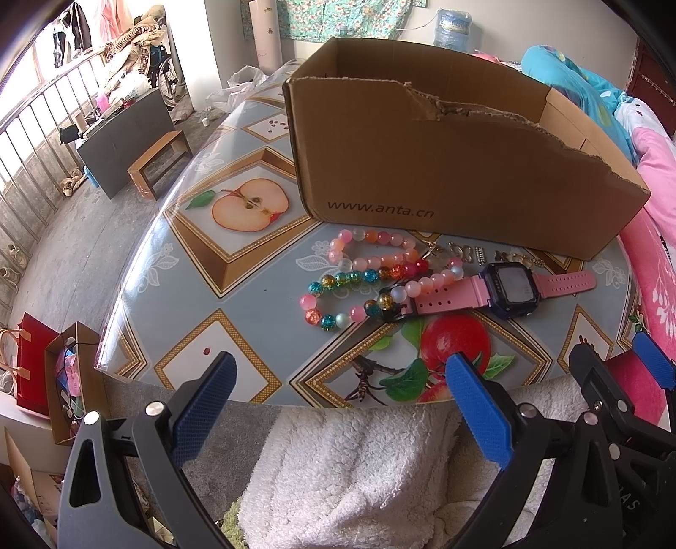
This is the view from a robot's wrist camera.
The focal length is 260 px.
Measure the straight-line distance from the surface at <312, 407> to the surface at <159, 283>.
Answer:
Somewhere around 5.9in.
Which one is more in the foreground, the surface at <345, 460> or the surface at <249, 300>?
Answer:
The surface at <345, 460> sits closer.
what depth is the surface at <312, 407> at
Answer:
Roughly 5.4in.
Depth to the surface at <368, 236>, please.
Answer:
Maybe 7.3in.
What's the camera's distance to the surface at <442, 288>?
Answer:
About 6.3in.
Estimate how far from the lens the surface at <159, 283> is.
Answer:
Somewhere near 6.7in.
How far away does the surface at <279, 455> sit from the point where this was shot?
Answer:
Estimated at 6.0in.
